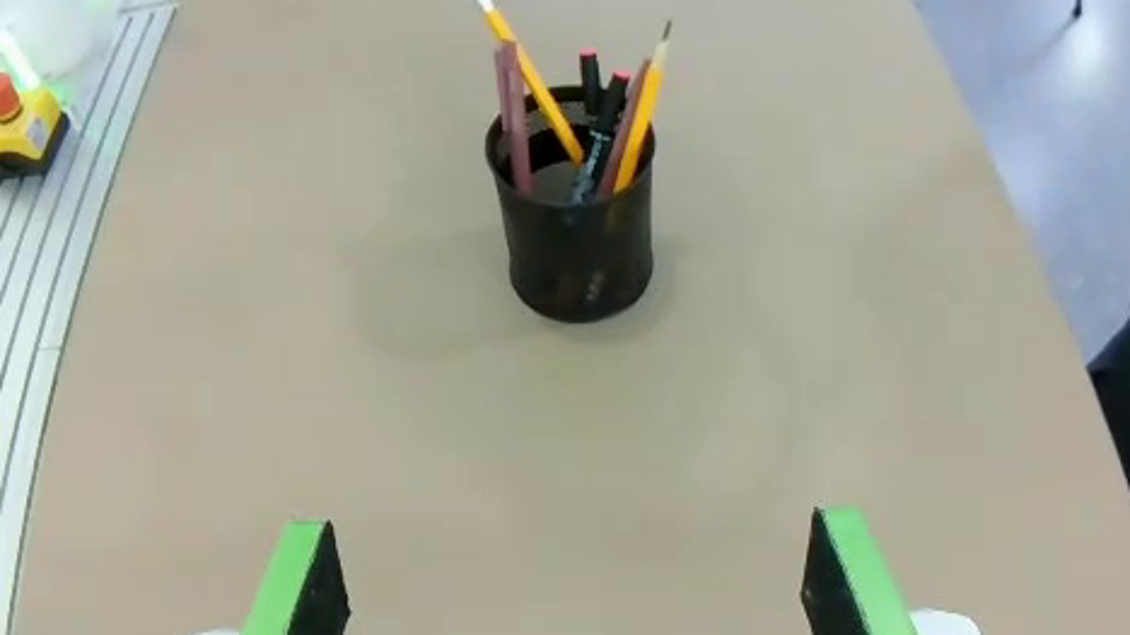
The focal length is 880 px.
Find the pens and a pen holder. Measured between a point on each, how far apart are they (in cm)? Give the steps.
Pens: pixel (592, 83), depth ≈ 42.8 cm
Pen holder: pixel (575, 218), depth ≈ 41.0 cm
Difference across the image ≈ 7.0 cm
Depth difference = 42.8 − 41.0 = 1.8 cm
Distance = √(difference across the image² + depth difference²) = √(7.0² + 1.8²) = 7.2 cm
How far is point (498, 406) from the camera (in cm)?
45.1
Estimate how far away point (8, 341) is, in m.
0.663
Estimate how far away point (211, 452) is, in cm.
44.5
